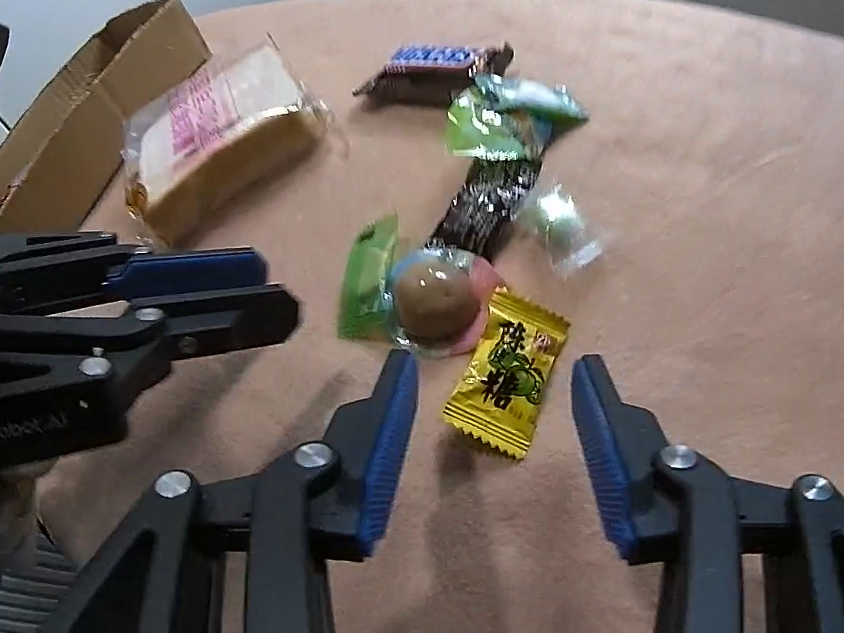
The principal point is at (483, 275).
- Locate the brown jelly cup in 3D relative to the camera. Output x, y, z in cm, where the axes are x right, y up, z backward.
= (-1.8, -1.8, -15.7)
- Give me the signed offset of the black wrapper from the camera along each of the axes x right, y up, z backward, in cm.
= (-0.1, 1.6, -17.7)
- in camera coordinates (x right, y up, z backward), what is the position of the bagged bread loaf? use cm.
= (-12.5, 5.1, -20.1)
